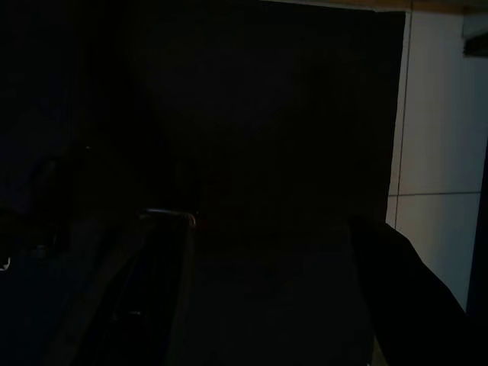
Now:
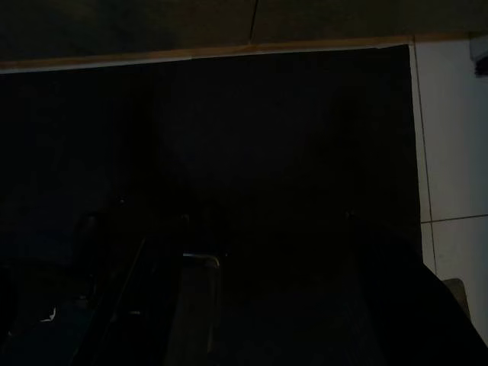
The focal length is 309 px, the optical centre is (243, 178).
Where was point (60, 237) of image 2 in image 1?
[15, 181]
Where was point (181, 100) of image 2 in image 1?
[160, 41]
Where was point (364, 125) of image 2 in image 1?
[349, 93]
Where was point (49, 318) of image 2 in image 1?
[2, 267]
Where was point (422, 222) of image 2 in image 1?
[390, 195]
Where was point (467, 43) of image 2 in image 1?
[461, 18]
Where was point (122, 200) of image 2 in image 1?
[87, 147]
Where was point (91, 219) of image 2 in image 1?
[52, 164]
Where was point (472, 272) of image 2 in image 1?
[425, 244]
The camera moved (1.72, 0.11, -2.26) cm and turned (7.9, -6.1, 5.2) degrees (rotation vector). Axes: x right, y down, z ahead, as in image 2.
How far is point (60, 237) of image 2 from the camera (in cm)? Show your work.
Match in image 1: (15, 181)
Lens distortion: small
Without the rotation = (15, 181) rotated by (-7.9, 6.1, -5.2) degrees = (62, 240)
Shift in y = 240 − 237 = 3 px, too small to triangulate
Estimated depth ≈ 62.3 cm
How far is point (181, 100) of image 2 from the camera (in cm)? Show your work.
Match in image 1: (160, 41)
Lens distortion: small
Without the rotation = (160, 41) rotated by (-7.9, 6.1, -5.2) degrees = (188, 98)
Shift in x = 188 − 181 = 7 px, too small to triangulate
Estimated depth ≈ 64.7 cm
